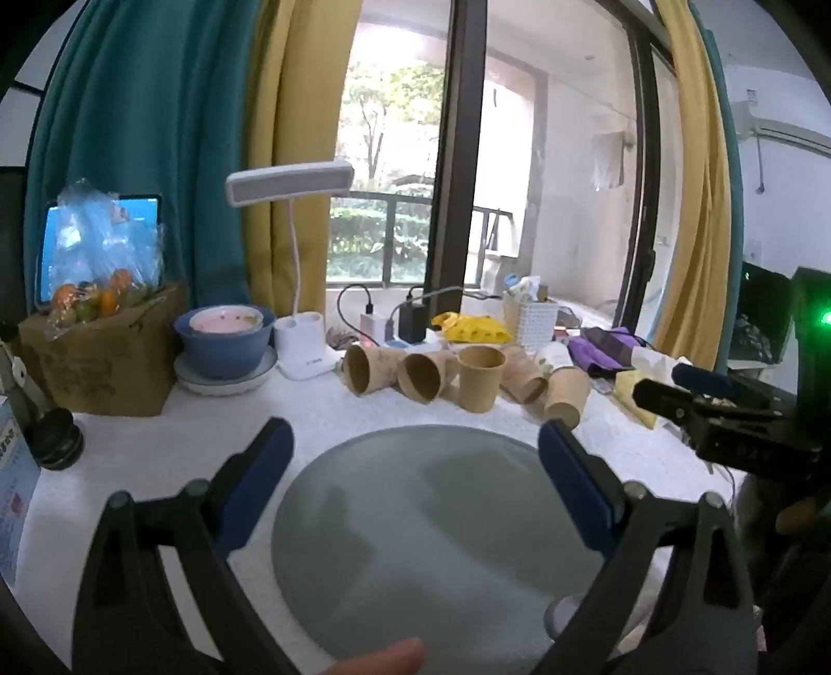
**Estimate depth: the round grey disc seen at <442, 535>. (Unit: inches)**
9.5 inches

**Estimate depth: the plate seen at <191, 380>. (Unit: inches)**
14.7 inches

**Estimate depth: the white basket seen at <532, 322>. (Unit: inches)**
24.2 inches

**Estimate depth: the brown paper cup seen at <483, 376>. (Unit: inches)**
16.4 inches

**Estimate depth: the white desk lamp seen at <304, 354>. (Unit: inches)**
20.0 inches

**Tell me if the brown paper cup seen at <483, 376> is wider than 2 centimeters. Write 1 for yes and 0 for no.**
1

